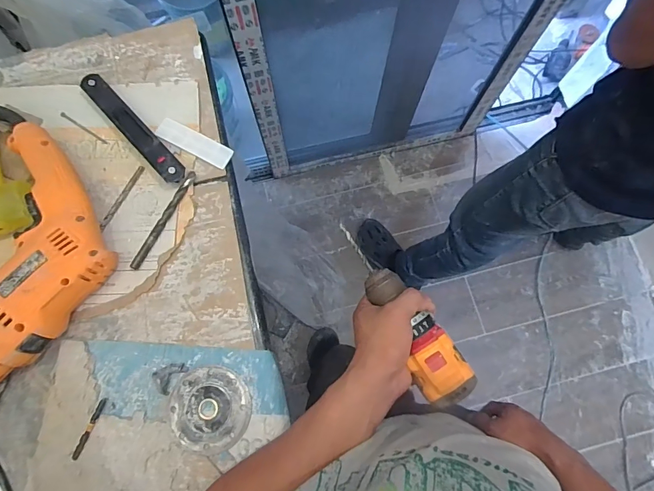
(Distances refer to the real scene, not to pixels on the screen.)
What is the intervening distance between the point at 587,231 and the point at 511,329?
40.4 cm

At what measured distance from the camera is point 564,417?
125.7 cm

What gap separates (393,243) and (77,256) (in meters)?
1.050

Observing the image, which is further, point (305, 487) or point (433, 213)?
point (433, 213)

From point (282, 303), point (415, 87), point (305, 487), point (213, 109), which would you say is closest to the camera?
point (305, 487)

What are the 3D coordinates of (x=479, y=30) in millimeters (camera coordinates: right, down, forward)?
(677, -963, 1795)

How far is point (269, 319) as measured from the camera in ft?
4.230

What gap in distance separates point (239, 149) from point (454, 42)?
1081mm

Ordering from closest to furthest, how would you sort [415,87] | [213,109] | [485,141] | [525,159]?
[213,109] → [525,159] → [415,87] → [485,141]

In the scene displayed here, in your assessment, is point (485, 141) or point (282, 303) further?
point (485, 141)

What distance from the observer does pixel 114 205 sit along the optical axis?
461mm

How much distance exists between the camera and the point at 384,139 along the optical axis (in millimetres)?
1422

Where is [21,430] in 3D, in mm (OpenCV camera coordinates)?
(-317, 192, 402)

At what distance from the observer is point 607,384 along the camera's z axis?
127.4 cm

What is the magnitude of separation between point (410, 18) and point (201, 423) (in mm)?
927

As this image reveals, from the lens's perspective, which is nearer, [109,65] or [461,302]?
[109,65]

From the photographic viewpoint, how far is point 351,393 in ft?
1.232

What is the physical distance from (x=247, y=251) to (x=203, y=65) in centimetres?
25.8

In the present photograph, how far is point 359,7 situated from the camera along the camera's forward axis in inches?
74.69

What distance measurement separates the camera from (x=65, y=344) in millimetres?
422

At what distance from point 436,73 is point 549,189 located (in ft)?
4.192

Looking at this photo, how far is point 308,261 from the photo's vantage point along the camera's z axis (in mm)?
1361

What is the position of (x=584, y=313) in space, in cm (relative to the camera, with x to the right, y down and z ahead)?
(83.7, 22.1, 131.7)
